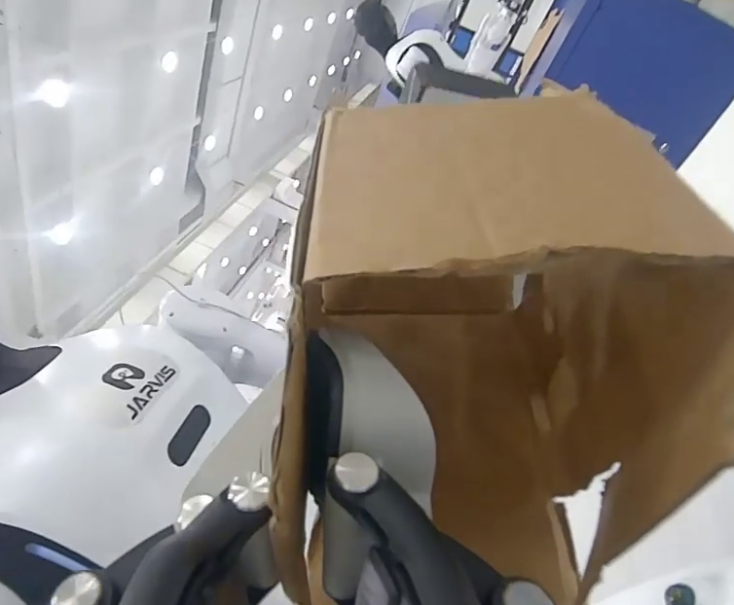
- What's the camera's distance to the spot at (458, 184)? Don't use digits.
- eleven centimetres
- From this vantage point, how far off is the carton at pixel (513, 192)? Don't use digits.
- eleven centimetres
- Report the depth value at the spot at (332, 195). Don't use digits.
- eleven centimetres
